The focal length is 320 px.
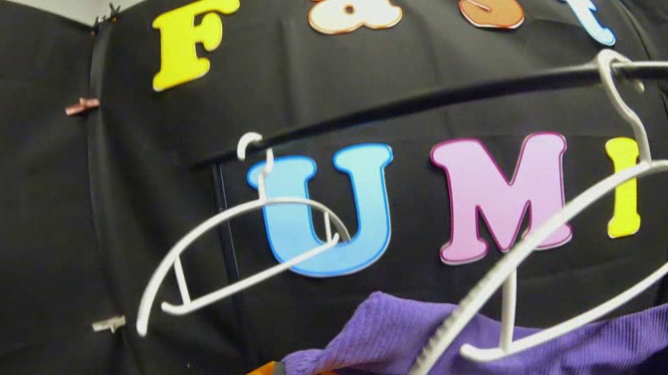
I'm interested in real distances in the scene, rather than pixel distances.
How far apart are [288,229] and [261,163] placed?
18.1cm

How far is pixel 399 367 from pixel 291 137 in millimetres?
283

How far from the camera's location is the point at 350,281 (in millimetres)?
709

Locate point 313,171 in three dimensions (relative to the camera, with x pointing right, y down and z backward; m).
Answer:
(-0.046, -0.041, -0.710)

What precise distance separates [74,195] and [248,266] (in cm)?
55.4

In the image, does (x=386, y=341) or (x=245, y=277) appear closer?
(x=386, y=341)

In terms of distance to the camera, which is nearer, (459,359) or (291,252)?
(459,359)

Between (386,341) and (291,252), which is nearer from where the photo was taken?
(386,341)

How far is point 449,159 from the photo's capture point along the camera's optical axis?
67.1 cm

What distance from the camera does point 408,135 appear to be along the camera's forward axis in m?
0.686

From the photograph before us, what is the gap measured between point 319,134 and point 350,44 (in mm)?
503

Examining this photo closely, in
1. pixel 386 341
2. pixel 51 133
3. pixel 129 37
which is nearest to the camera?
pixel 386 341

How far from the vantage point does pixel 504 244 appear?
2.147 feet

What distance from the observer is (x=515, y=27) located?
0.637 metres

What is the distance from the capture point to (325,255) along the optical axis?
0.710 metres

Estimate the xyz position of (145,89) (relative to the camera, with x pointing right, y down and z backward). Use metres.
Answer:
(-0.512, -0.328, -0.741)

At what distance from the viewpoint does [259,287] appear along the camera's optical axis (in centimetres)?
74.6

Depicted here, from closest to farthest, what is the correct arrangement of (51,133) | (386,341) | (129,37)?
(386,341), (51,133), (129,37)

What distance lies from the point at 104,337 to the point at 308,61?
3.358 ft

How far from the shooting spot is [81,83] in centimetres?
71.8

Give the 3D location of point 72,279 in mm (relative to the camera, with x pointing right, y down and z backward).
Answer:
(-693, 268, -604)

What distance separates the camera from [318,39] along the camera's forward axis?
70.6 cm
